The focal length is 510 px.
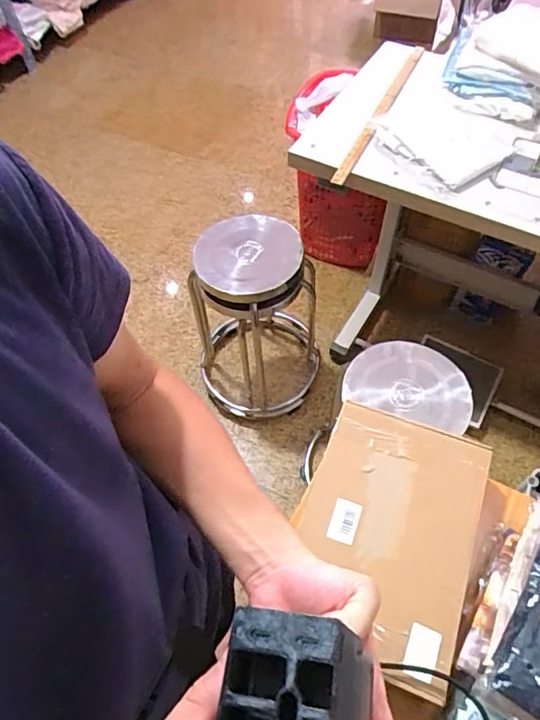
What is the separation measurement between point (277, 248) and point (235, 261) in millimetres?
107

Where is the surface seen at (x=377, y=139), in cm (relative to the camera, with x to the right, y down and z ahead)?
(23.3, -48.2, 110.7)

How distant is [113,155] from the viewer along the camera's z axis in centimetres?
206.8

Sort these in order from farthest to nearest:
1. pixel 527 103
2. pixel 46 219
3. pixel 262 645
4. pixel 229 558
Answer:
1. pixel 527 103
2. pixel 229 558
3. pixel 46 219
4. pixel 262 645

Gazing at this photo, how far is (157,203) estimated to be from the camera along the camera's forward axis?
199.9cm

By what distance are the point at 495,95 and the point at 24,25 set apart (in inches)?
79.05

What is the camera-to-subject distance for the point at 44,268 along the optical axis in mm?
293

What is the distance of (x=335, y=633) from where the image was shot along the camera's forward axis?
23.4 cm

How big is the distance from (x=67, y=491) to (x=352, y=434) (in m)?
0.45

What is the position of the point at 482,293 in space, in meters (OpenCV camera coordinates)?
(0.666, -0.210, 1.592)

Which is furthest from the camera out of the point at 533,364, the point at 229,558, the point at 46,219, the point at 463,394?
the point at 533,364

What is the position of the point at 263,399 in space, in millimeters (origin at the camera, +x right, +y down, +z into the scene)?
(-21, 117, 1527)

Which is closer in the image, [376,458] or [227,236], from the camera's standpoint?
[376,458]

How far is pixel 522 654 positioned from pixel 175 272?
5.227 feet

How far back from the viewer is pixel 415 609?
0.58 m

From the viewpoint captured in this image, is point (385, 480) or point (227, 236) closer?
point (385, 480)

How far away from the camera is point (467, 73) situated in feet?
3.79

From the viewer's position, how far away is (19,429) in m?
0.26

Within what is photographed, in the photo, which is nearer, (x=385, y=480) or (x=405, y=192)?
(x=385, y=480)

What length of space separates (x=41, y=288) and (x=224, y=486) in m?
0.23

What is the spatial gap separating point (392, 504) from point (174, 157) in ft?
6.25

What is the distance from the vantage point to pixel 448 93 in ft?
3.87

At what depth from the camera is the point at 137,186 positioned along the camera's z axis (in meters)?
2.02
